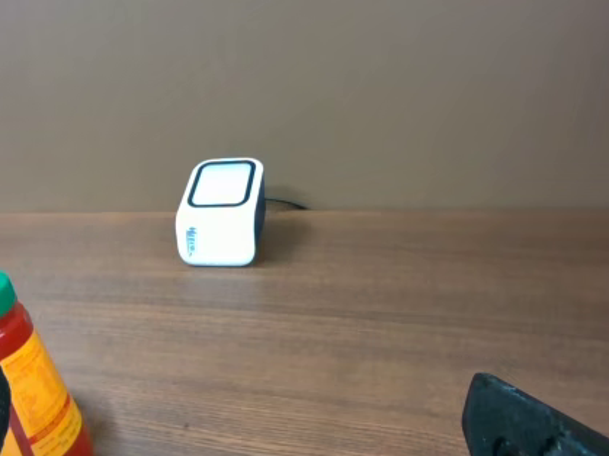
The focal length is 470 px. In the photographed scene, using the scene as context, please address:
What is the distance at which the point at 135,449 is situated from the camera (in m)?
0.305

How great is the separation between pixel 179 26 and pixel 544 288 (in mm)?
483

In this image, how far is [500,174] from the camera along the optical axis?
23.40 inches

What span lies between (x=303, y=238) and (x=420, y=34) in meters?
0.262

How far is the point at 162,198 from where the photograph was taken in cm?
66.4

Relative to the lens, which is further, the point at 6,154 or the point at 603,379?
the point at 6,154

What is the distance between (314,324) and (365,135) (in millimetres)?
269

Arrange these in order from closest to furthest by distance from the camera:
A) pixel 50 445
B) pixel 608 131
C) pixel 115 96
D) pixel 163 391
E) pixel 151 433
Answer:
pixel 50 445 → pixel 151 433 → pixel 163 391 → pixel 608 131 → pixel 115 96

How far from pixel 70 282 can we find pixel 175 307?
149 millimetres

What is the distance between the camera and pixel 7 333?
8.31 inches

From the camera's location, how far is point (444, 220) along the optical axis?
593 mm

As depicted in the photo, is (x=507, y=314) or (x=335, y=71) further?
(x=335, y=71)

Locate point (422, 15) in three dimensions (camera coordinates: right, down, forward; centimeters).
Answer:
(12.5, -23.0, 52.6)

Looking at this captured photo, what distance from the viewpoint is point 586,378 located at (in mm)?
356

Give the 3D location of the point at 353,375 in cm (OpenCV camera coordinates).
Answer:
(3.6, 11.1, 36.4)

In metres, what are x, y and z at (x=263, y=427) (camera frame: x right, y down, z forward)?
(-0.028, 0.136, 0.320)

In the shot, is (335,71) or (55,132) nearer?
(335,71)

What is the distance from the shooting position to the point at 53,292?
0.486 metres

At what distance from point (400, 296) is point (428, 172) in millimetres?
209

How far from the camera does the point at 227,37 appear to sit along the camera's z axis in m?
0.557

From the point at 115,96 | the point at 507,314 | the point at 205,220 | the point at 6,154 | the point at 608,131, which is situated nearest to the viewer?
the point at 507,314

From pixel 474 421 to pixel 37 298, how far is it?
1.642 ft

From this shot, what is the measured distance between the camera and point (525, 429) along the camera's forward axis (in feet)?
0.268
